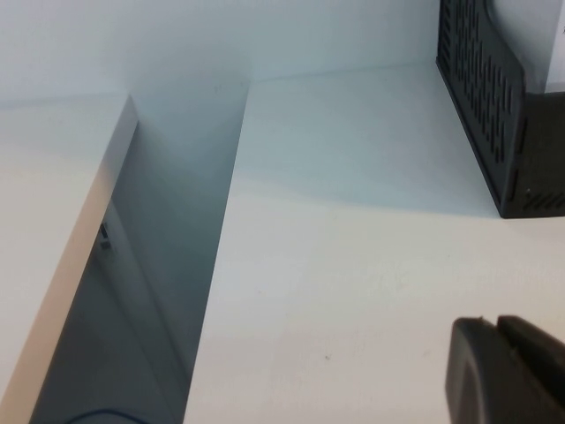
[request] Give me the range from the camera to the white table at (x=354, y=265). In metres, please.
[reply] 0.356
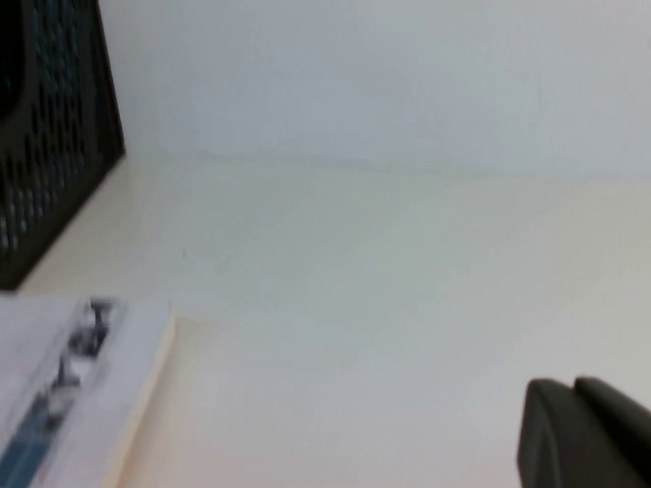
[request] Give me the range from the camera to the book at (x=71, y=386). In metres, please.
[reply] 0.346
